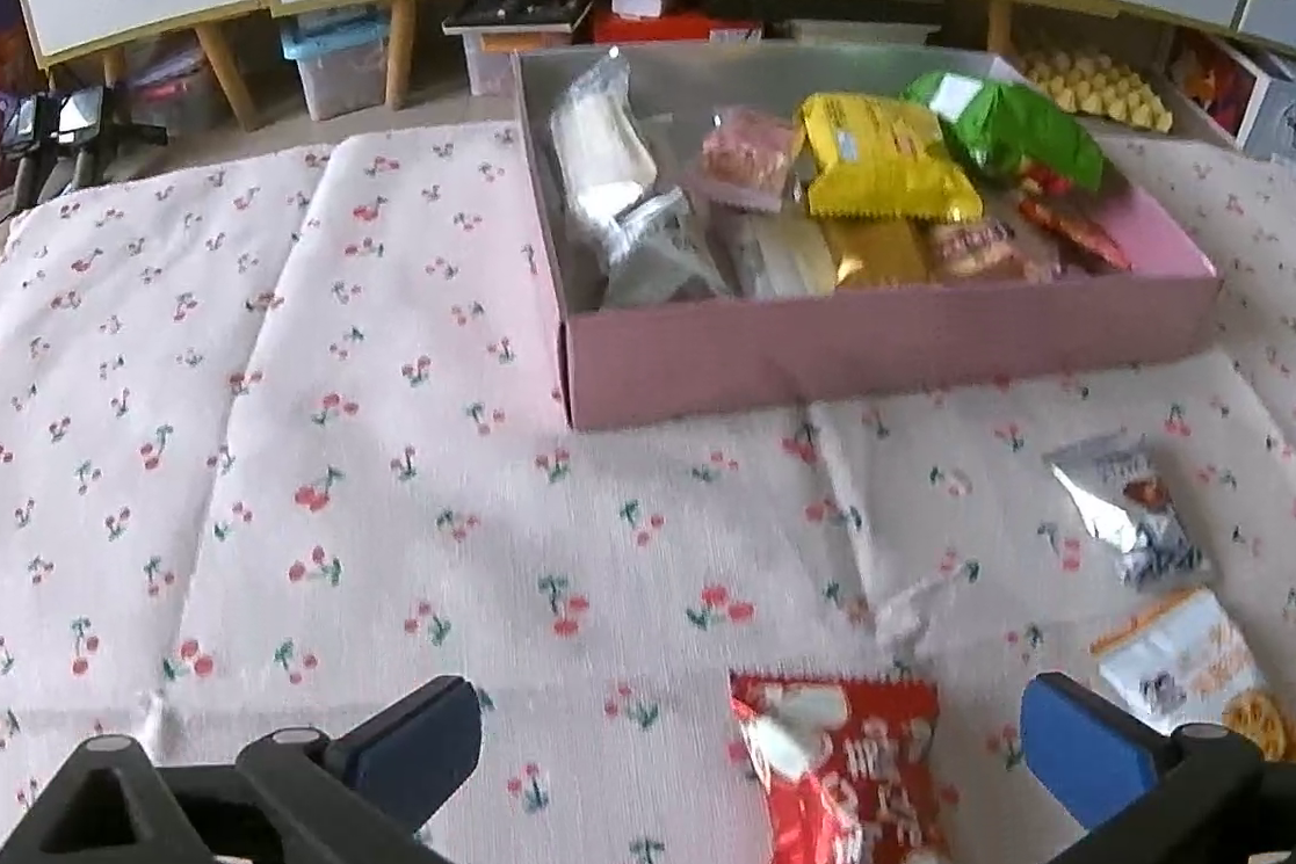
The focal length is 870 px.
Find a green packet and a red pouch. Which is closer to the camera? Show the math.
Green packet: pixel (999, 125), depth ≈ 30.9 cm
Red pouch: pixel (838, 748), depth ≈ 18.6 cm
Comparison: 18.6 < 30.9
Closer to the camera: red pouch
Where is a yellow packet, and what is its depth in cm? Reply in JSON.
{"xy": [883, 157], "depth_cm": 30.5}
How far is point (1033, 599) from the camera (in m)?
0.243
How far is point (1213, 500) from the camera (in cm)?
27.7
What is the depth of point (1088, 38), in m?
1.333
